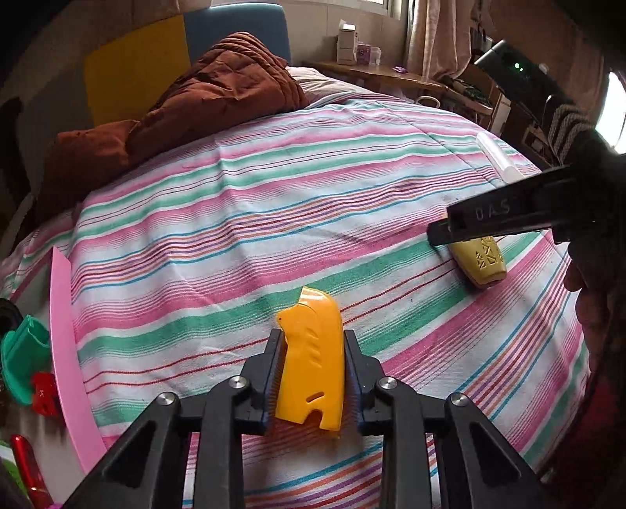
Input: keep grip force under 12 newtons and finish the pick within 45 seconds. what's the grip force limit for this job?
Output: the grip force should stay under 12 newtons.
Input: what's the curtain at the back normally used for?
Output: covering a window to block light
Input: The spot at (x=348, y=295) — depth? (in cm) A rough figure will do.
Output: About 15 cm
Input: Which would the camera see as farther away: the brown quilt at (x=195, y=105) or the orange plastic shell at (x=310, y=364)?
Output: The brown quilt
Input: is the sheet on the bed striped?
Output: yes, it has stripes in pink, green and other colours.
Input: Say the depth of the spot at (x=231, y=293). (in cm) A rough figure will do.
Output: About 15 cm
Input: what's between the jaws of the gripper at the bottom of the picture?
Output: a yellow-orange plastic piece
